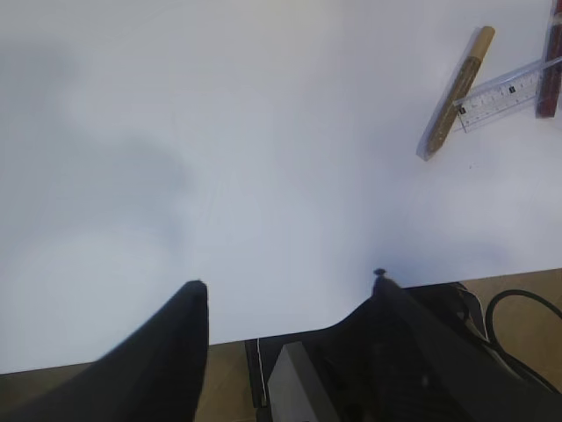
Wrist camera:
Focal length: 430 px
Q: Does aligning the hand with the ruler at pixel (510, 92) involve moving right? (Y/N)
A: Y.
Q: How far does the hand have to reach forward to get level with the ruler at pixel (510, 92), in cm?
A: 29.9 cm forward.
